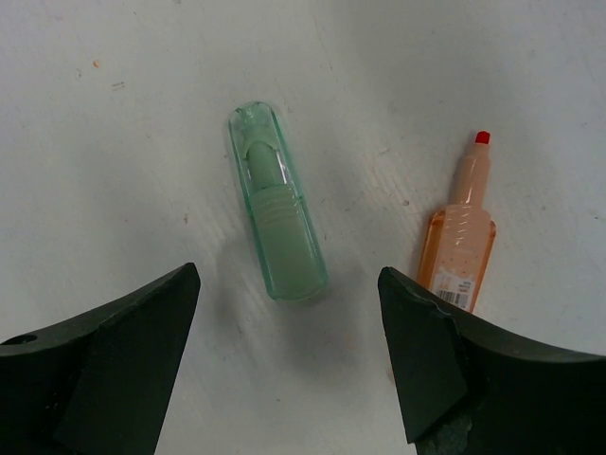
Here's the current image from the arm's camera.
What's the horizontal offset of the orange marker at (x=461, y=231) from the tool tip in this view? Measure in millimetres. Approximately 70 mm to the right.
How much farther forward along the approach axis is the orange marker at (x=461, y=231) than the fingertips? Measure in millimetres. About 14 mm.
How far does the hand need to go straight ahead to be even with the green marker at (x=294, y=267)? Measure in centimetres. About 0.6 cm, forward only.
